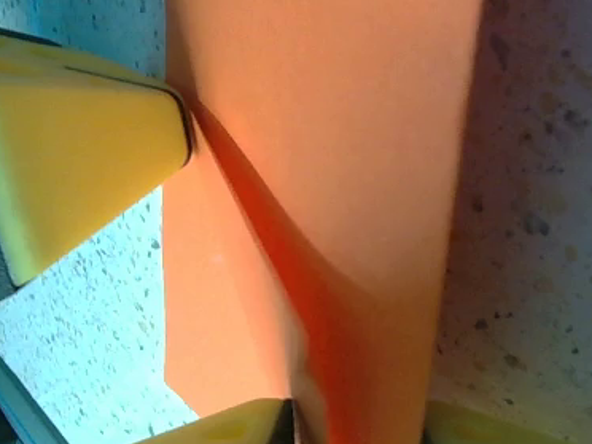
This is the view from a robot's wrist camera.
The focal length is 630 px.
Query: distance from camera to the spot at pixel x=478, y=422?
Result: Around 7.8 cm
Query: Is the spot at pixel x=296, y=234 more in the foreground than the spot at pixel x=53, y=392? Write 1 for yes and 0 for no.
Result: 1
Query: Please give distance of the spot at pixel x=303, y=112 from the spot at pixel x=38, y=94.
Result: Around 4.2 cm
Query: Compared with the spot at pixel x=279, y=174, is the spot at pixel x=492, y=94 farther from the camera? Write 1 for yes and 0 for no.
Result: 0
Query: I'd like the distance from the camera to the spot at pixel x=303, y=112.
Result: Around 9.6 cm
